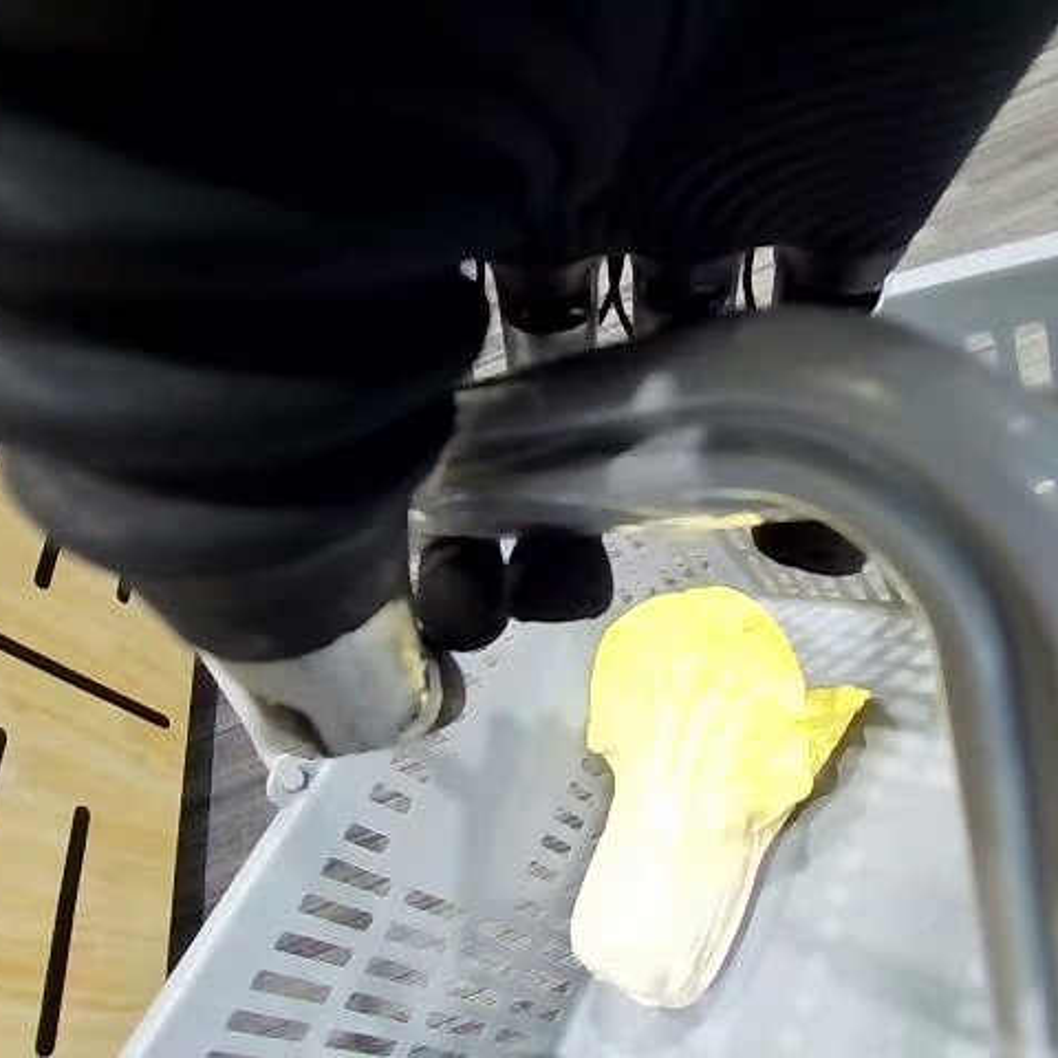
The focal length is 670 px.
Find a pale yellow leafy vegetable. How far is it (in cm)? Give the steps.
Location: (710, 772)
Endpoints: (587, 740), (771, 843)
Apparent size = √((771 − 587)² + (843 − 740)²) = 211 px
Physical size ≈ 9.5 cm
Depth = focal length × physical size ÷ apparent size = 670 × 9.5 ÷ 211 = 30.2 cm
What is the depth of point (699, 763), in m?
0.307
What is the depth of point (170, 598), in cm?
6.4
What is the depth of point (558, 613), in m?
0.124
